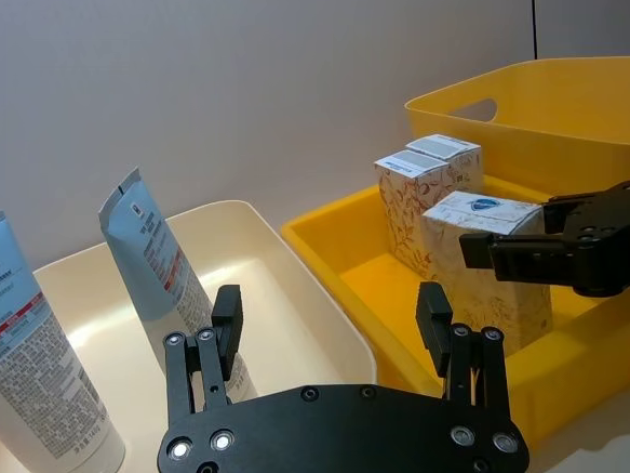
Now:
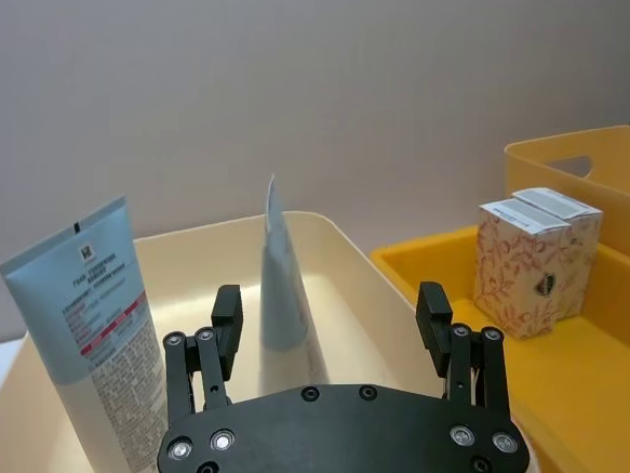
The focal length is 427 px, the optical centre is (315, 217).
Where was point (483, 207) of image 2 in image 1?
[377, 162]
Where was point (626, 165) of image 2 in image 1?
[532, 100]
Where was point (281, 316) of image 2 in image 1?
[142, 287]
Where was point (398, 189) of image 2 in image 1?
[317, 164]
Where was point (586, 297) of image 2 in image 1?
hidden
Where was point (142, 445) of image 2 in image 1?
[58, 431]
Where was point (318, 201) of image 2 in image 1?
[241, 189]
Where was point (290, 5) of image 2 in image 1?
[167, 8]
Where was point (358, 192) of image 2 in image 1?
[278, 173]
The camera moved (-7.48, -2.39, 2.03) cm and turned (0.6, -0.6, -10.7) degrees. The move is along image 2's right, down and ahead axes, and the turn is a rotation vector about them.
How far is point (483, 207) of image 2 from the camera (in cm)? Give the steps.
Same point in image 1: (377, 162)
Lens distortion: small
Corrected for the turn = (377, 162) rotated by (-0.6, 0.6, 10.7) degrees = (390, 179)
Shift in x = 390 − 483 = -93 px
Pixels from centre = 390 − 315 = 75 px
Depth = (focal length × move right − pixels from centre × move ahead) / shift = (427 × (-7.48) − 75 × 2.03) / (-93) = (-3193.96 − 152.25) / (-93) = -3346.21 / (-93) = 36.0 cm
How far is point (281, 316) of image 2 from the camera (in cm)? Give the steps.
Same point in image 1: (142, 287)
Lens distortion: small
Corrected for the turn = (142, 287) rotated by (-0.6, 0.6, 10.7) degrees = (137, 258)
Shift in x = 137 − 281 = -144 px
Pixels from centre = 137 − 315 = -178 px
Depth = (focal length × move right − pixels from centre × move ahead) / shift = (427 × (-7.48) − (-178) × 2.03) / (-144) = (-3193.96 − (-361.34)) / (-144) = -2832.62 / (-144) = 19.7 cm
